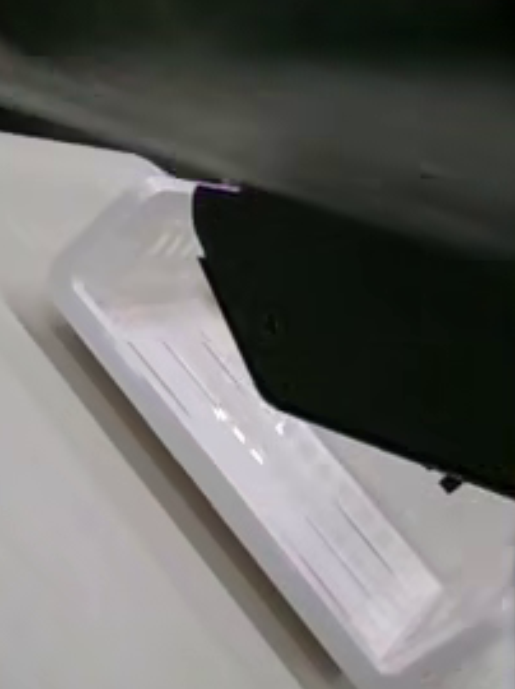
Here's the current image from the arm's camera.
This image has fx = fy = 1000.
> Is pixel 396,680 nearer the camera than pixel 62,674, or is it the reverse? Use a full sentence.
Of pixel 396,680 and pixel 62,674, the one in front from the camera's view is pixel 62,674.
> So how far away from us is pixel 19,532 in this picture, in cm? Use a full sentence.
Pixel 19,532 appears at a camera distance of 51.3 cm.
> Give me the range from the camera to pixel 82,629. Measure in cm. Use a full sentence.
Pixel 82,629 has a depth from the camera of 49.7 cm.
> camera to pixel 105,299 distance pls
Measure in cm. Use a full sentence.
In this image, the depth of pixel 105,299 is roughly 73.2 cm.
> What's the z-distance of pixel 57,264 from the camera, in cm? Use a full sentence.
The depth of pixel 57,264 is 67.2 cm.
> What's the distance from my viewpoint to pixel 506,667, in cm? Use a full sentence.
Judging by eye, pixel 506,667 is 83.3 cm from the camera.
> Pixel 396,680 to pixel 57,264, how far, in cm? Use a full sentence.
The segment joining pixel 396,680 and pixel 57,264 has a length of 34.3 cm.
